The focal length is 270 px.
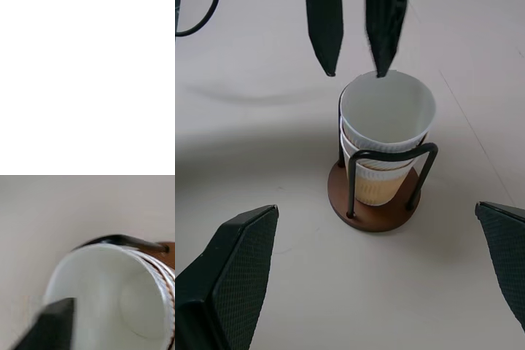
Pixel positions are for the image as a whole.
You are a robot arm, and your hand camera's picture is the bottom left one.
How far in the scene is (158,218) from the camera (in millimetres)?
248

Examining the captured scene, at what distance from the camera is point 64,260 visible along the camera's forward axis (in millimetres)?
163

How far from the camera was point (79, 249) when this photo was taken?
0.159m

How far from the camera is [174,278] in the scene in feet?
0.523

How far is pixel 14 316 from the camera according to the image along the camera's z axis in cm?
33.9

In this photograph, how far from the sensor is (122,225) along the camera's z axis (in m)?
0.263

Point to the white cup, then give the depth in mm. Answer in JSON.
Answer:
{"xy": [117, 315], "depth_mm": 230}

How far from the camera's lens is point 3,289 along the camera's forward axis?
13.69 inches

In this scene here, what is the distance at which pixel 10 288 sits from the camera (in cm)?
34.2
